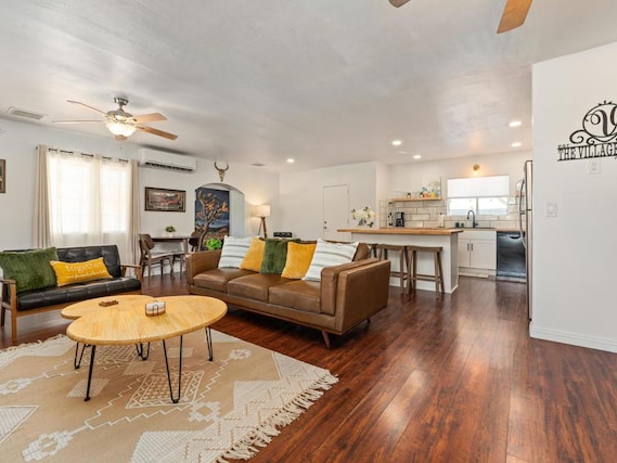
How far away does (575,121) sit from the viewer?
8.22 feet

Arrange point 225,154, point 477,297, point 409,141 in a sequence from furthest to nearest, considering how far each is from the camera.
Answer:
point 225,154, point 409,141, point 477,297

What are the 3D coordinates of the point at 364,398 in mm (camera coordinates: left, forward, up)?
(-344, 1796, -1010)

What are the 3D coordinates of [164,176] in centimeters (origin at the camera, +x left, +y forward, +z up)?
(294, 618, 113)

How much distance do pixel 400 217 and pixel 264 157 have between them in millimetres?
3567

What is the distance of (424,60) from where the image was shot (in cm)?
261

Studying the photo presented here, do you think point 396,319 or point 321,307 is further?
point 396,319

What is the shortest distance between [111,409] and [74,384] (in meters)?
0.49

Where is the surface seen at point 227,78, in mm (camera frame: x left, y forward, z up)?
(806, 3001, 1525)

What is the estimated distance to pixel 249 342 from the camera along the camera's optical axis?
8.74ft

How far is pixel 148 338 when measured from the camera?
1.68m

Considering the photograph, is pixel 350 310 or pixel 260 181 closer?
pixel 350 310

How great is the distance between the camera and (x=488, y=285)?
4876 millimetres

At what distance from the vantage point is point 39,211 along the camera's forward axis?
4591 millimetres

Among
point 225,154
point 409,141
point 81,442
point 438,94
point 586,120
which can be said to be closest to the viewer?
point 81,442

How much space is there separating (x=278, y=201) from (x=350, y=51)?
255 inches

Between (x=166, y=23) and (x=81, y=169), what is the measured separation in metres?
3.98

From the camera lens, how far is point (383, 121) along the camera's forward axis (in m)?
4.25

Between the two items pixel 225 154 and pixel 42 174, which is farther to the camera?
pixel 225 154

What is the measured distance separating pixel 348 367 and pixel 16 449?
1822mm

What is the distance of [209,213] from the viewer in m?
7.38

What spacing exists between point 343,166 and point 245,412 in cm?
653

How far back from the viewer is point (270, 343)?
8.68 ft
